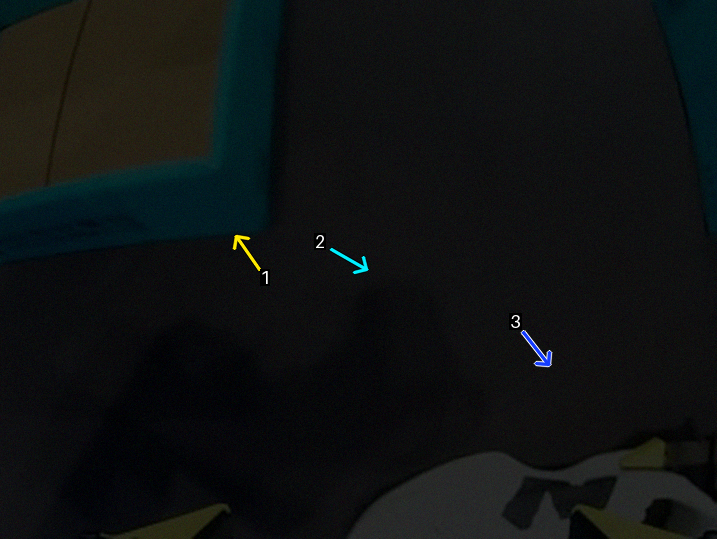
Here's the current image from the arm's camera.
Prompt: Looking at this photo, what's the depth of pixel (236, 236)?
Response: 35.8 cm

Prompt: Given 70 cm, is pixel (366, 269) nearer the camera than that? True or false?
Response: true

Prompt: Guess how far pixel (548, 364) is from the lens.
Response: 34.7 cm

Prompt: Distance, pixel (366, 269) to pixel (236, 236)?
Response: 10.5 cm

